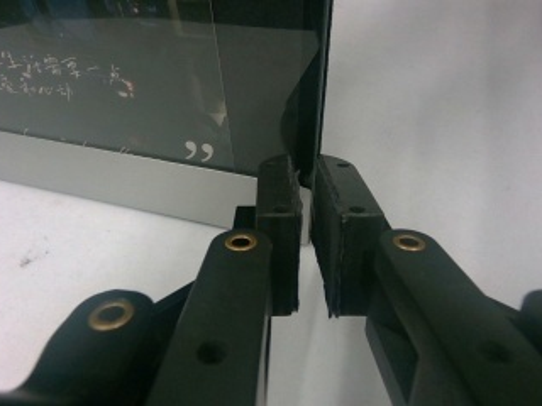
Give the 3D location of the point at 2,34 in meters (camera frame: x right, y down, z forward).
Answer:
(-0.081, -0.051, 0.111)

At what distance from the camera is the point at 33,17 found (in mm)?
104

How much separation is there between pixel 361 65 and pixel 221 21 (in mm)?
98

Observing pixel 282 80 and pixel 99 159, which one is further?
pixel 99 159

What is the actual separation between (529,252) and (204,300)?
113mm

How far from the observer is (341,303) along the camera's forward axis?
8.4 cm

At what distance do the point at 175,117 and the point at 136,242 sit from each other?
0.057m

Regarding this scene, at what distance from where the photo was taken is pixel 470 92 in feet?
0.510

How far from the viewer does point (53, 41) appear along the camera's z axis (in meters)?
0.108

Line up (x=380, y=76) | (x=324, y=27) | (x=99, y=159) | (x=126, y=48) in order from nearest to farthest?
(x=324, y=27) < (x=126, y=48) < (x=99, y=159) < (x=380, y=76)

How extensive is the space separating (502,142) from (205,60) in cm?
11.9

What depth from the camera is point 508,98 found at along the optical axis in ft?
0.497

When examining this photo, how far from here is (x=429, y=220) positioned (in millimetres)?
128

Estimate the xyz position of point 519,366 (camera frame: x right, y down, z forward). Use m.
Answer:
(0.033, 0.022, 0.048)

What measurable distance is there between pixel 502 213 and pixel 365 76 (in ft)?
0.270

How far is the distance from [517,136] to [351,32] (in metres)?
0.091

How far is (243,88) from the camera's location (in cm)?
8.9

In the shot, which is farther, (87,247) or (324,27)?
(87,247)

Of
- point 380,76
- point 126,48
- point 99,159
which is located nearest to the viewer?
point 126,48

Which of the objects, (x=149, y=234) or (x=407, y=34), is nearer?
(x=149, y=234)

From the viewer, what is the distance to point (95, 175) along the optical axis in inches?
5.14

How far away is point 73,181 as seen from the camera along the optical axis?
0.143 metres

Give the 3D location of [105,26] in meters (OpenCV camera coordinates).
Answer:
(-0.045, -0.048, 0.100)
